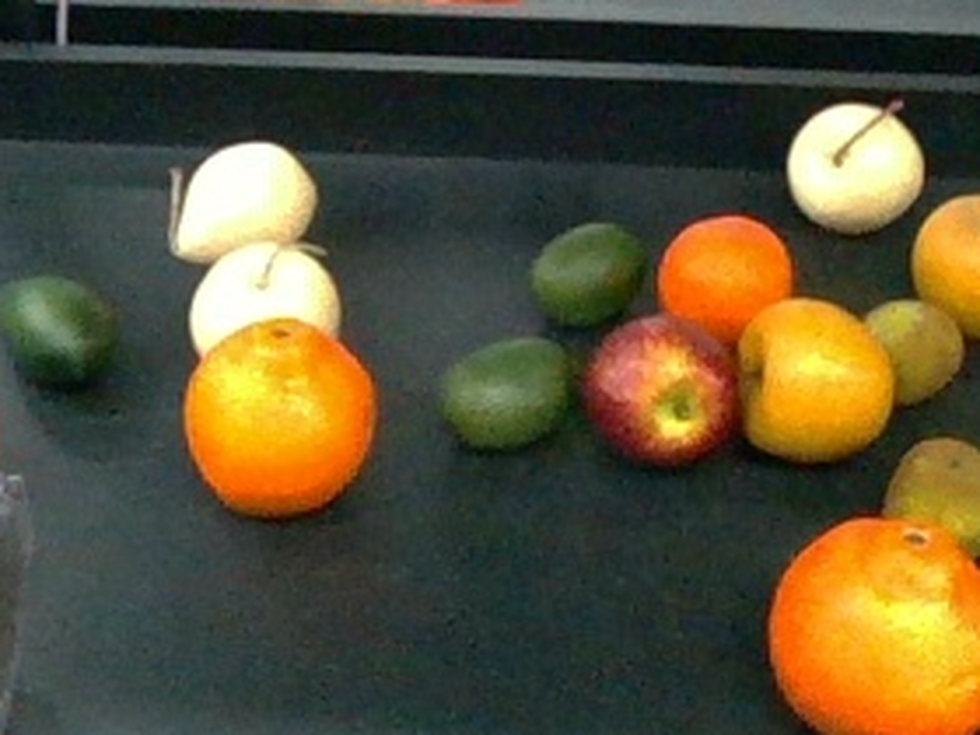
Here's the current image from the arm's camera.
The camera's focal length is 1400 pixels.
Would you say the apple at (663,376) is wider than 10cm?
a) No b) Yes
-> a
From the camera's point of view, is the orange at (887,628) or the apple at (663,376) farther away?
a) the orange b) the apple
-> b
